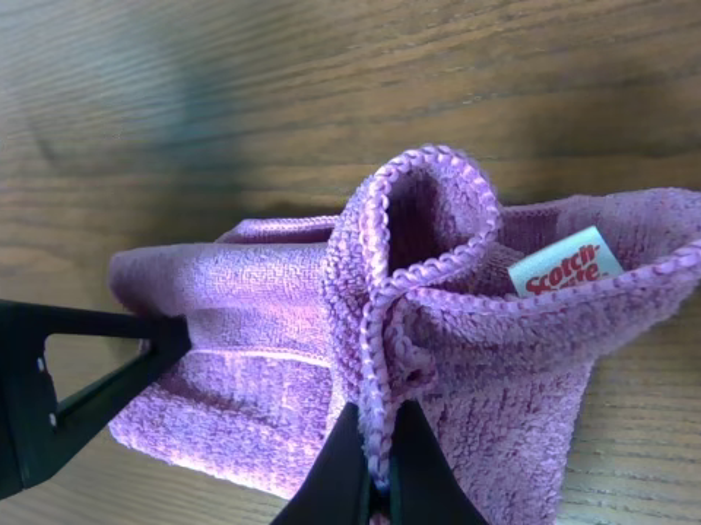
Determine the additional camera distance of the spot at pixel 535,404 over the spot at pixel 412,404. (in cm) Roughly is fine.
Answer: 4 cm
What depth does the camera see the spot at pixel 192,248 at? (in cm) Roughly is fine.
Answer: 21 cm
Judging from the image, how far is the spot at pixel 192,248 from the spot at pixel 668,411? (in cm) Roughly is fine.
Answer: 18 cm
Next, the distance between the spot at pixel 412,404 and the spot at pixel 678,432. (in cm) Roughly is fine.
Answer: 10 cm
